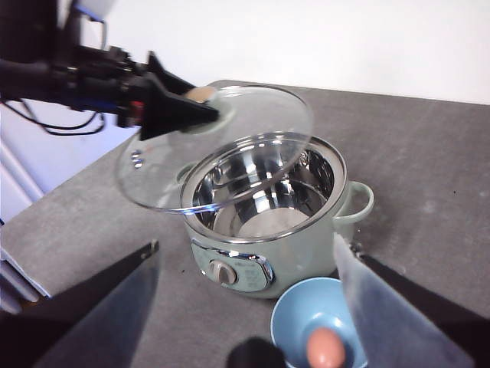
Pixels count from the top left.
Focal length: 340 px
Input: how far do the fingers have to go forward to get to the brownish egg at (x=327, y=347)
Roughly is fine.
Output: 18 centimeters
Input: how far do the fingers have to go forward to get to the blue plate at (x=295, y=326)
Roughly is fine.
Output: 22 centimeters
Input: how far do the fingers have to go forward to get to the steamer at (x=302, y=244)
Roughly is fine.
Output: 24 centimeters
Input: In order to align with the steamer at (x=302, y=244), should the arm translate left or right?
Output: right
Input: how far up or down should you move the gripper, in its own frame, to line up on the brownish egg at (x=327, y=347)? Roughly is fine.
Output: down: 24 centimeters
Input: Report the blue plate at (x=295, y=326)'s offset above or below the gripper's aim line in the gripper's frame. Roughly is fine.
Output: down: 25 centimeters
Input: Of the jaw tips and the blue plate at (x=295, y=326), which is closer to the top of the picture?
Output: the jaw tips
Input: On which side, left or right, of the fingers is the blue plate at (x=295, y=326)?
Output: right
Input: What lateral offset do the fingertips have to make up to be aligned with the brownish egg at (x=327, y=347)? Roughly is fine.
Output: right: 8 centimeters
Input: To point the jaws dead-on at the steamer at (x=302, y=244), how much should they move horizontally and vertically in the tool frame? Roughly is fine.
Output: right: 6 centimeters / down: 14 centimeters
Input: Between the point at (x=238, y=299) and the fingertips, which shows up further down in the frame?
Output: the point at (x=238, y=299)
